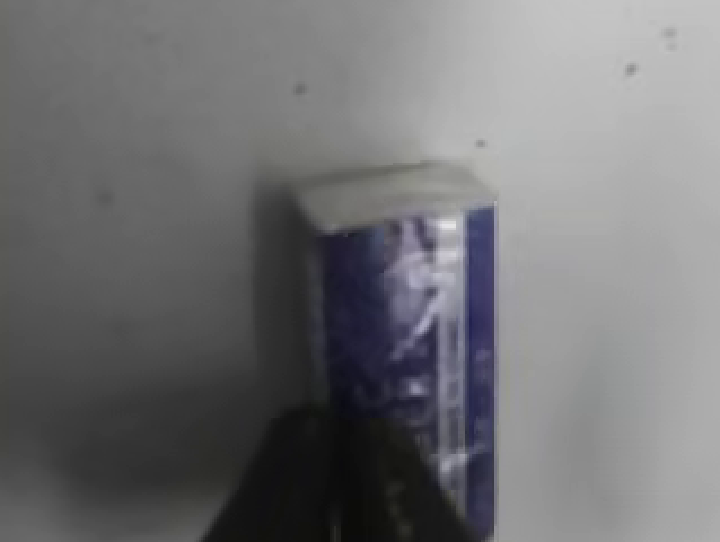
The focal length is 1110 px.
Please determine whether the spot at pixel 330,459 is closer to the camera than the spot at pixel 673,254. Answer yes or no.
yes
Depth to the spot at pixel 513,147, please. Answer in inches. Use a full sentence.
The photo places the spot at pixel 513,147 at a depth of 4.9 inches.
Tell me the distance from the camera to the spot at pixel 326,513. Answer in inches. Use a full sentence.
From where the picture was taken, the spot at pixel 326,513 is about 4.0 inches away.
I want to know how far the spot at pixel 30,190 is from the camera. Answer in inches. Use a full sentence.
Along the camera's viewing axis, the spot at pixel 30,190 is 4.2 inches out.
